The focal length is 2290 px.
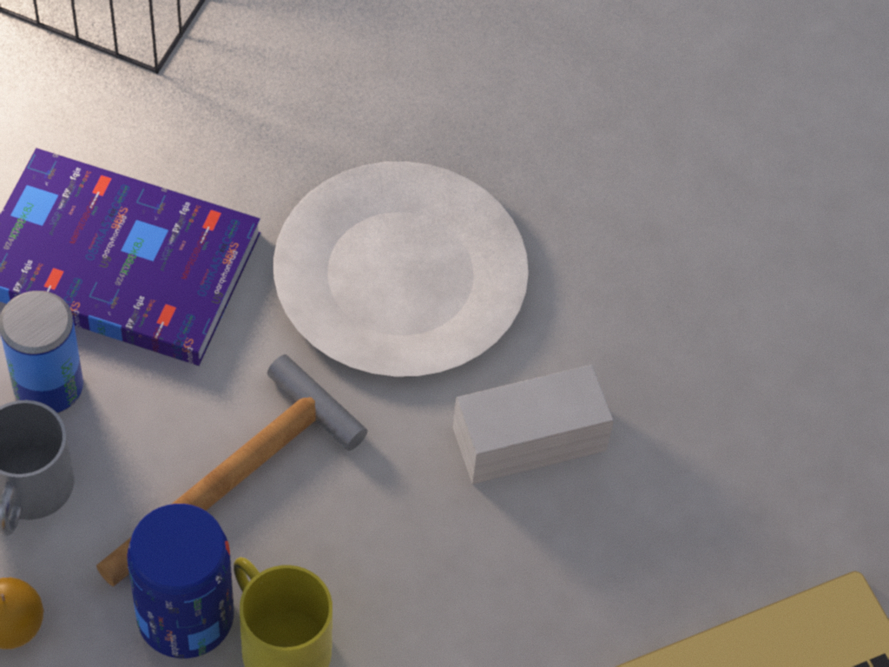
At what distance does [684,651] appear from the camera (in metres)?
2.048

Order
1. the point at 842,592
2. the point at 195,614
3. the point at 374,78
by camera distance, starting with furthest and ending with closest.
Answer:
1. the point at 374,78
2. the point at 842,592
3. the point at 195,614

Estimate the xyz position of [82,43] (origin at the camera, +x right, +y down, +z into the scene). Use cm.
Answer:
(-37.5, -30.0, 237.3)

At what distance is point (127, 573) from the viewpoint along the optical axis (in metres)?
2.057

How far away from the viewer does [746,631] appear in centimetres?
206.1

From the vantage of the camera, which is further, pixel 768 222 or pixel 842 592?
pixel 768 222

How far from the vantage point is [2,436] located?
2093 mm

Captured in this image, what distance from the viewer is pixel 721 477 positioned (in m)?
2.154

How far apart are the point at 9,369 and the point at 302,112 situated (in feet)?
1.425

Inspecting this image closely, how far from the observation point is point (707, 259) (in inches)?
89.72

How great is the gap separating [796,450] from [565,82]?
0.474 meters

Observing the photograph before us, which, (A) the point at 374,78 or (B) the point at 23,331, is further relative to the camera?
(A) the point at 374,78

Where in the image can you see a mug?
(32, 463)

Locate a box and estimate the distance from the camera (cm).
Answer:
(532, 424), 210.3 cm

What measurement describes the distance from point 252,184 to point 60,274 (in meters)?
0.221

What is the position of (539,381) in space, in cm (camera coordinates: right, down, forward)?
(8.8, 4.5, 212.7)

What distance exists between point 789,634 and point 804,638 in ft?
0.045

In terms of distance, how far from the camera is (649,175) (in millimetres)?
2328

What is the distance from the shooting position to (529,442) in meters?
2.096
